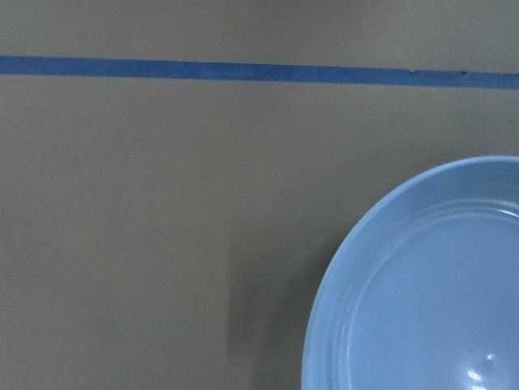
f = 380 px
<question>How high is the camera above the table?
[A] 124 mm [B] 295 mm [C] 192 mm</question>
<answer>C</answer>
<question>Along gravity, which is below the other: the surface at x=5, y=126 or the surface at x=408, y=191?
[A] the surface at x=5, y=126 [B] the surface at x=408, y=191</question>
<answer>A</answer>
